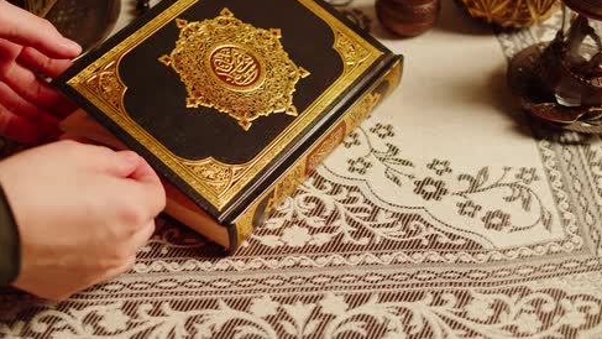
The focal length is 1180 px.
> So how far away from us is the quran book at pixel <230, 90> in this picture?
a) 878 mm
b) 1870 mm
a)
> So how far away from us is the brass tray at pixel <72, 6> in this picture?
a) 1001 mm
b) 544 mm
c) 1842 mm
a)
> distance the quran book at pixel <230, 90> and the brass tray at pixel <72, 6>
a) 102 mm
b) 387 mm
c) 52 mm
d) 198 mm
d)
